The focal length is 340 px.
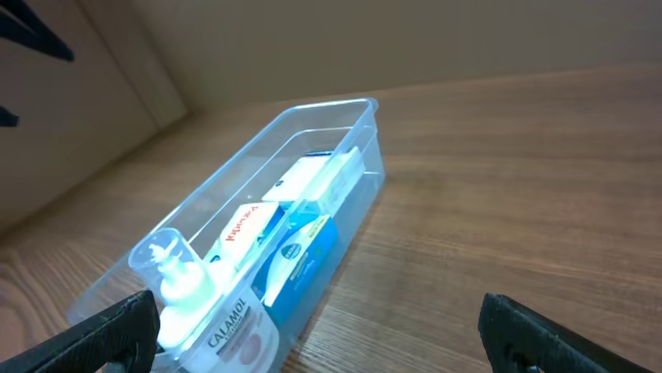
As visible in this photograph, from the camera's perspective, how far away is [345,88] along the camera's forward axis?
2.300 ft

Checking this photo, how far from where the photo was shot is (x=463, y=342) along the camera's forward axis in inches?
8.89

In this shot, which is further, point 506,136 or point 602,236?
point 506,136

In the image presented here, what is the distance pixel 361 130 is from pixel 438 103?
10.03 inches

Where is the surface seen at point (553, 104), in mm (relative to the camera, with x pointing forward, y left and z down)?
(428, -291, -104)

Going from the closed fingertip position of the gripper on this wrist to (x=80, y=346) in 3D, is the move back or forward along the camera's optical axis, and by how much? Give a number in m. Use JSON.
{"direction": "back", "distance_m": 0.031}

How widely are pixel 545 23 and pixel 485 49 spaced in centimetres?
8.3

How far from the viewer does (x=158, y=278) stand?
0.194 meters

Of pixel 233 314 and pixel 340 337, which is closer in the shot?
pixel 233 314

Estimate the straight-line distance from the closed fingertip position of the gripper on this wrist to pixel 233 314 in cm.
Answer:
13.9

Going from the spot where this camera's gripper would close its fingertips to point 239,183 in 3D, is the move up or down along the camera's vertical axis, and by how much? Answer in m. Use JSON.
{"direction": "up", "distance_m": 0.036}

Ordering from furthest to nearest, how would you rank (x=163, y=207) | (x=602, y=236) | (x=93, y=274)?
(x=163, y=207), (x=93, y=274), (x=602, y=236)

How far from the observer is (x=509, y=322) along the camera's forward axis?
0.082m

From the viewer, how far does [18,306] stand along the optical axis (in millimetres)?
446

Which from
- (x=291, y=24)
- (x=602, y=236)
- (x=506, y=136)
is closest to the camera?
(x=602, y=236)

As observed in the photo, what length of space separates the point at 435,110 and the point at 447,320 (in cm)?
35.7

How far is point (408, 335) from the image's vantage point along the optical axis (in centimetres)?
24.2

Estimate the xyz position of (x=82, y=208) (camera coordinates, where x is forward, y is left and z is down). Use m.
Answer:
(0.662, 0.489, 0.047)

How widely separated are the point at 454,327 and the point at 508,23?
45.6 cm

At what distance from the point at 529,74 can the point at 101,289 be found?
0.603m

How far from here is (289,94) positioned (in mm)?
790

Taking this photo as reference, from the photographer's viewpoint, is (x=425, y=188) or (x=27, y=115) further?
(x=27, y=115)

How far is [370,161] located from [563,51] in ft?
1.151

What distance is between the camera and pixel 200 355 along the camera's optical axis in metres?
0.191

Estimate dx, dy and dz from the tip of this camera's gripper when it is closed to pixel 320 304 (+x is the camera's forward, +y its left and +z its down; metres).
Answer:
(0.197, 0.007, 0.068)

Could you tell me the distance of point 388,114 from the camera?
0.557m

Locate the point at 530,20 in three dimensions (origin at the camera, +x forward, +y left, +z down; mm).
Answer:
(472, -287, -234)
